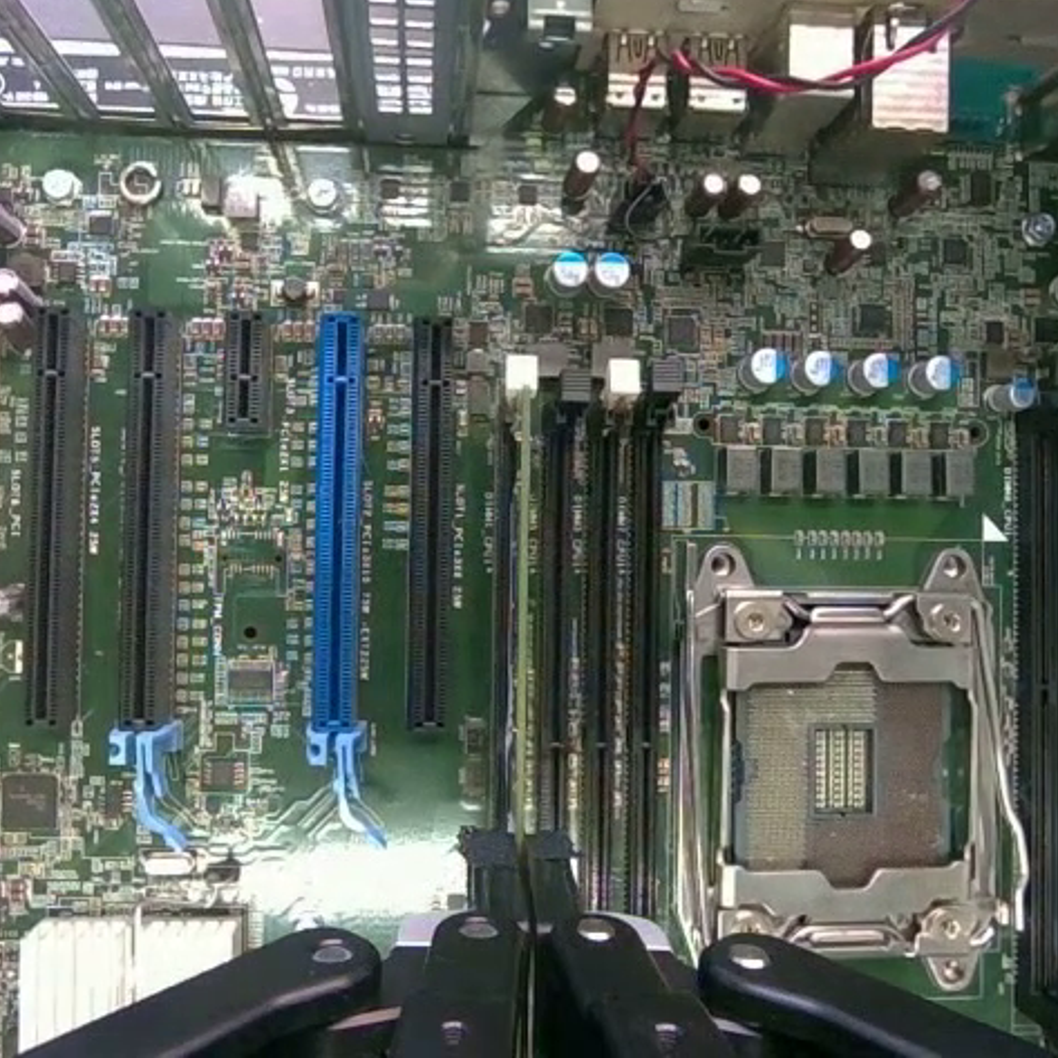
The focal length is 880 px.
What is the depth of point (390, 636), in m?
0.20
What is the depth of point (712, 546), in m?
0.20
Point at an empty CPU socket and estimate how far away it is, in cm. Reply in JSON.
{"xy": [846, 757], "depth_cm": 20.2}
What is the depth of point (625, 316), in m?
0.20
